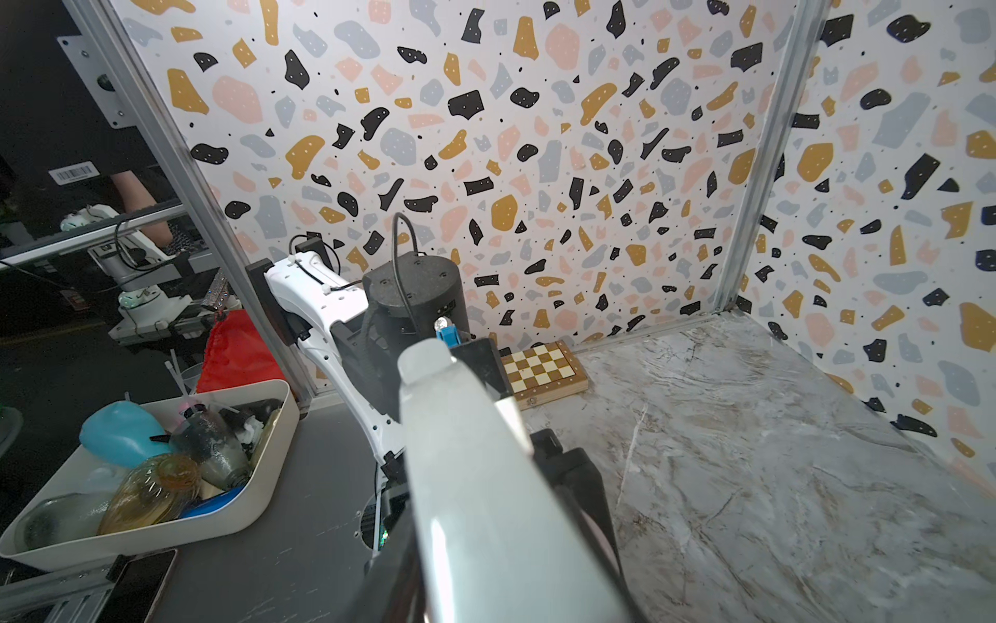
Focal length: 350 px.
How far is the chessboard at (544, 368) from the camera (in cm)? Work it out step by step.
Physical size ≈ 12.0 cm
Edge pixels: (537, 345), (554, 399)
Size in pixels = √((554 - 537)² + (399 - 345)²) = 57 px
Depth = focal length × physical size / size in pixels = 350 × 12.0 / 57 = 73.7 cm
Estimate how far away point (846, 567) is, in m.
0.43
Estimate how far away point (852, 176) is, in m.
0.58
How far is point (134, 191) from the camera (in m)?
0.61
